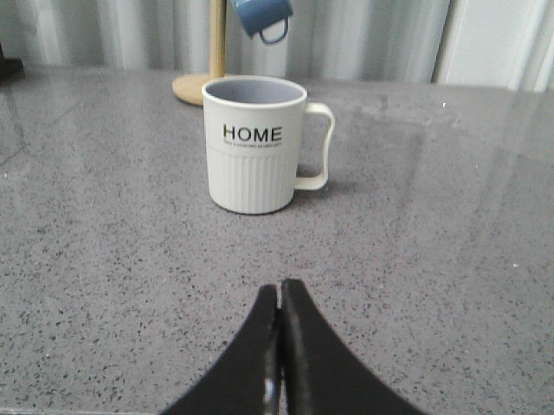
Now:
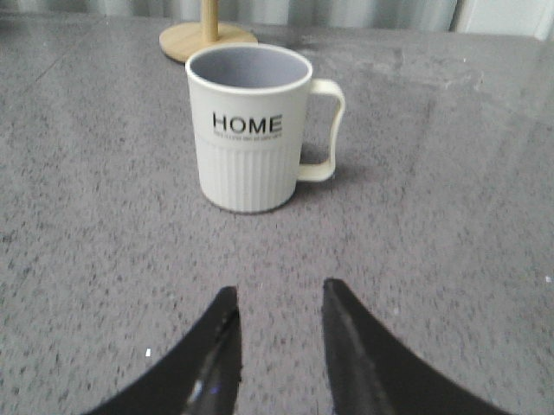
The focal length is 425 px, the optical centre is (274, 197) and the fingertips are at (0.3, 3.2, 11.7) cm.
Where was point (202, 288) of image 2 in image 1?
[212, 267]
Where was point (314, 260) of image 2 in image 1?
[310, 249]
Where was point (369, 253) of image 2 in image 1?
[358, 245]
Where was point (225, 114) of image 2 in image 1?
[234, 125]
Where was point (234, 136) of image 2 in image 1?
[241, 143]
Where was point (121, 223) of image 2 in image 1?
[140, 221]
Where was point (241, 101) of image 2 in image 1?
[247, 114]
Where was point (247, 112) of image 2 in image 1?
[252, 123]
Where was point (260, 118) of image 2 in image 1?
[263, 128]
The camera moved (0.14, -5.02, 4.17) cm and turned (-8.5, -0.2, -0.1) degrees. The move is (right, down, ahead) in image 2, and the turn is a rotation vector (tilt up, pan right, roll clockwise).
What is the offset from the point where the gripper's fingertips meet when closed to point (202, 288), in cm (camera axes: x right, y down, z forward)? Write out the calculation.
Same point in image 1: (212, 267)
Lens distortion: small
Corrected for the turn = (212, 267) rotated by (8.5, 0.2, 0.1) degrees = (214, 203)
Parallax in y = 203 - 288 = -85 px
Pixels from centre = 203 - 197 = 6 px
Depth = (focal length × move down - pixels from centre × move ahead) / parallax = (425 × (-5.02) - 6 × 4.17) / (-85) = (-2133.5 - 25.02) / (-85) = -2158.52 / (-85) = 25.4 cm
Right of the camera = (x - centre x) × depth / focal length = (202 - 274) × 25.4 / 425 = -4.3 cm
Down from the camera = (y - centre y) × depth / focal length = (288 - 197) × 25.4 / 425 = 5.4 cm
Offset = (right, down, depth) - fingertips = (-4.3, 5.4, 25.4) - (0.3, 3.2, 11.7) = (-4.6, 2.2, 13.7) cm
Would closing now pinch that exact spot? no
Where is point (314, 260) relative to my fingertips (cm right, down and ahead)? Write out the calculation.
Same point in image 1: (310, 249)
Lens distortion: small
Corrected for the turn = (310, 249) rotated by (8.5, 0.2, 0.1) degrees = (311, 186)
Parallax in y = 186 - 260 = -74 px
Pixels from centre = 186 - 197 = -11 px
Depth = (focal length × move down - pixels from centre × move ahead) / parallax = (425 × (-5.02) - (-11) × 4.17) / (-74) = (-2133.5 - (-45.87)) / (-74) = -2087.63 / (-74) = 28.2 cm
Right of the camera = (x - centre x) × depth / focal length = (314 - 274) × 28.2 / 425 = 2.7 cm
Down from the camera = (y - centre y) × depth / focal length = (260 - 197) × 28.2 / 425 = 4.2 cm
Offset = (right, down, depth) - fingertips = (2.7, 4.2, 28.2) - (0.3, 3.2, 11.7) = (2.4, 1.0, 16.5) cm
Would closing now pinch that exact spot? no
